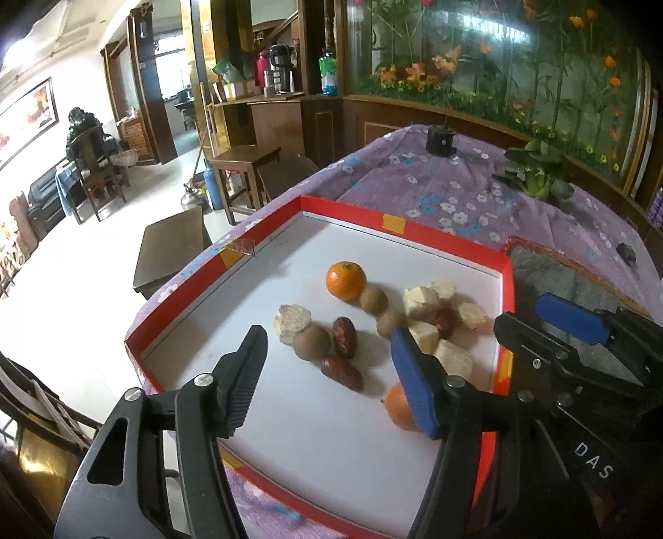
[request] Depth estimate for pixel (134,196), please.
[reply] 214.8 cm
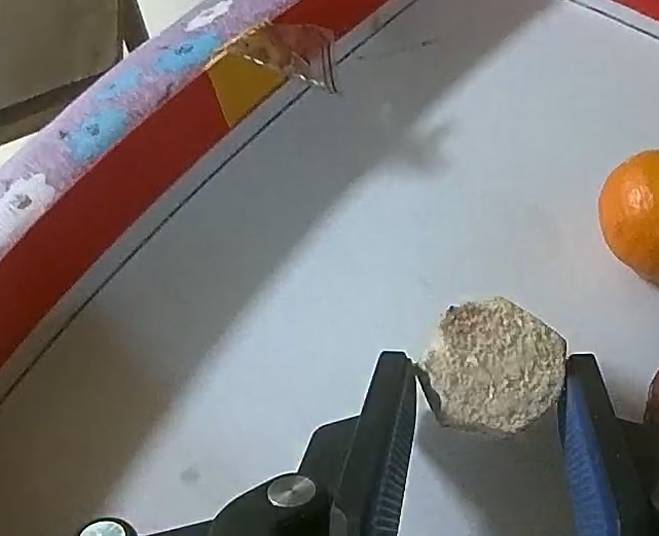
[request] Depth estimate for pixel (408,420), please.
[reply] 10.7 cm
